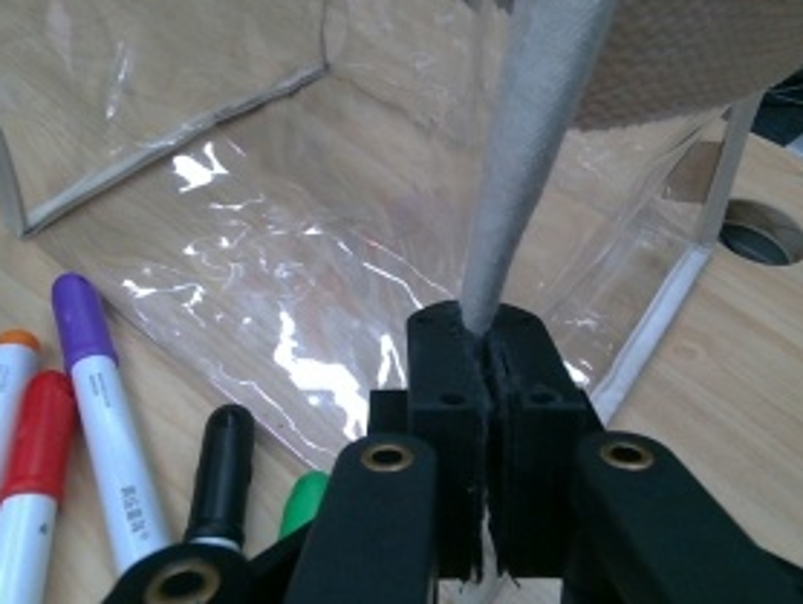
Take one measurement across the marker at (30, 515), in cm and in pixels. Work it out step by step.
Physical span ≈ 1.4 cm
Opposite edges: (1, 510), (53, 520)
Span in the image = √((53 - 1)² + (520 - 510)²) = 53 px
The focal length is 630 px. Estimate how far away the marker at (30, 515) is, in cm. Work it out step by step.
Distance from the camera = focal length × physical span / span in the image = 630 × 1.4 / 53 = 16.6 cm
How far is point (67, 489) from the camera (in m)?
0.20
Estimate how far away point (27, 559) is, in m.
0.17
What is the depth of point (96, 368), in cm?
21.2
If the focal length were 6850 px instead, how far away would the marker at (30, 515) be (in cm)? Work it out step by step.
Distance from the camera = focal length × physical span / span in the image = 6850 × 1.4 / 53 = 180.9 cm
